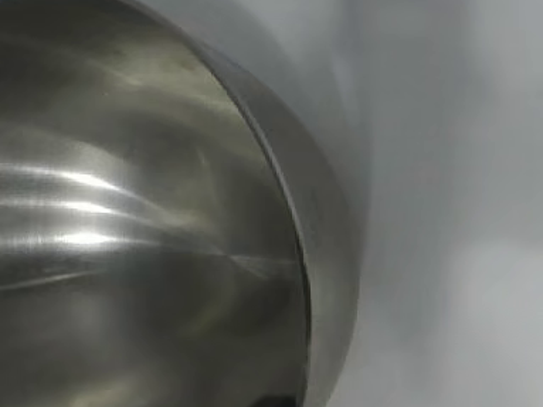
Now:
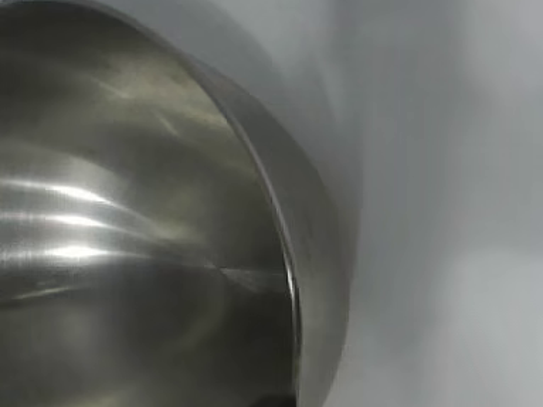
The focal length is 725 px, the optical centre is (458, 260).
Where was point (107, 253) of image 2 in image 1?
[116, 239]
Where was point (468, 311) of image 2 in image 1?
[476, 301]
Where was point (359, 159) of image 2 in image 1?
[368, 149]
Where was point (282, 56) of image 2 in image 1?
[293, 46]
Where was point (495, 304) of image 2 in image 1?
[503, 294]
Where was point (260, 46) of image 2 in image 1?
[270, 36]
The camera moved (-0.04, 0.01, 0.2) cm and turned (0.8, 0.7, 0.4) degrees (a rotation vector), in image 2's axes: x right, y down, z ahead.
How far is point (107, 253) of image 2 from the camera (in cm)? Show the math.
Same point in image 1: (116, 239)
Lens distortion: small
Corrected for the turn = (116, 239) rotated by (-0.8, -0.7, -0.4) degrees = (105, 251)
Parallax in x = 105 − 107 = -2 px, too small to triangulate
Depth ≈ 32.7 cm
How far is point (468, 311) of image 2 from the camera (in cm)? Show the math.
Same point in image 1: (476, 301)
Lens distortion: small
Corrected for the turn = (476, 301) rotated by (-0.8, -0.7, -0.4) degrees = (467, 311)
Parallax in x = 467 − 468 = -1 px, too small to triangulate
Depth ≈ 30.5 cm
